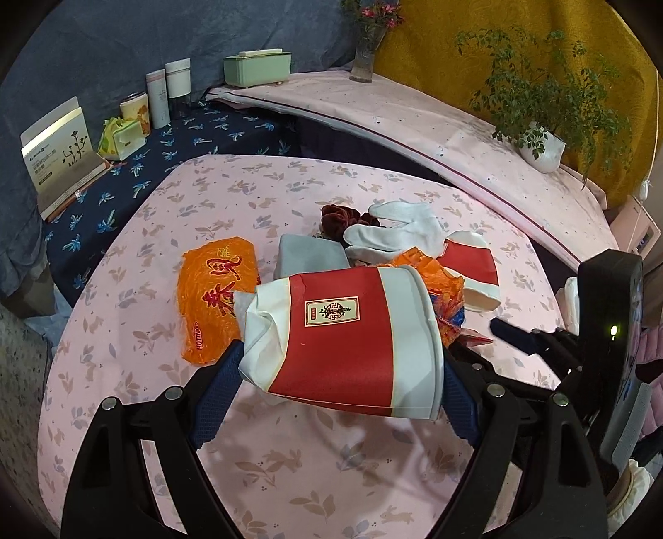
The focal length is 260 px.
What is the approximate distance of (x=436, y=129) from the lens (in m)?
0.541

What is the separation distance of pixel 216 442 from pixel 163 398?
5.17 inches

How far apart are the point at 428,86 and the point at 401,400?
120.9cm

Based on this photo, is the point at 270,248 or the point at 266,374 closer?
the point at 266,374

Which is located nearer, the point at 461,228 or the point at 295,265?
the point at 295,265

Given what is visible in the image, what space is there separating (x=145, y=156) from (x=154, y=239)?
351 millimetres

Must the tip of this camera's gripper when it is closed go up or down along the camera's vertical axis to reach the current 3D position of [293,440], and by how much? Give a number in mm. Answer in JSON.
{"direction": "down", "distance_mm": 99}

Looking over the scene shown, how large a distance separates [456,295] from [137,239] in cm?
39.2

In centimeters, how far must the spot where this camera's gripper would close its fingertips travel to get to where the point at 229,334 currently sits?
10.0

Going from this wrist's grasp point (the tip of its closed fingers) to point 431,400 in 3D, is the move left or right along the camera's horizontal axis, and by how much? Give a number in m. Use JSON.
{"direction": "right", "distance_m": 0.040}

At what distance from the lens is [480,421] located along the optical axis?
6.0 centimetres

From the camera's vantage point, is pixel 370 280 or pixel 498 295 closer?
pixel 370 280

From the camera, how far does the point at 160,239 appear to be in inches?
10.91

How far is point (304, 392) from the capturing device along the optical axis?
9.5 centimetres

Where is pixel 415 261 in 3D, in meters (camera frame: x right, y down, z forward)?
(0.078, -0.007, 0.232)

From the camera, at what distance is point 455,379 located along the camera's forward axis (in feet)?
0.264

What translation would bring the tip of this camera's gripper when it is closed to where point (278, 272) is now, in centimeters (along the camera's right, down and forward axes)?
(-4.7, -3.2, 9.1)

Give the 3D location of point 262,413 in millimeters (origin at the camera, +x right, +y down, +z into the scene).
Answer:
(-56, 115, 175)

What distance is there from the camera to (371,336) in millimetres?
107

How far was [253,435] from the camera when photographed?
16.2cm

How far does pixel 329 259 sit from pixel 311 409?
0.134 metres

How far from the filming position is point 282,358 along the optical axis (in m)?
0.106

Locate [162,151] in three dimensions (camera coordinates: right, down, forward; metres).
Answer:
(-0.403, -0.278, 0.458)

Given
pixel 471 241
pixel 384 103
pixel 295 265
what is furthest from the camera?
pixel 384 103

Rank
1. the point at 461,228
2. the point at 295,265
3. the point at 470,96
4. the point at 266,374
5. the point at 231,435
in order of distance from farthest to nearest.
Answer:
the point at 470,96
the point at 461,228
the point at 295,265
the point at 231,435
the point at 266,374

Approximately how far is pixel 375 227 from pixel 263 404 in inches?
7.55

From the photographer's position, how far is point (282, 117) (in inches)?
23.54
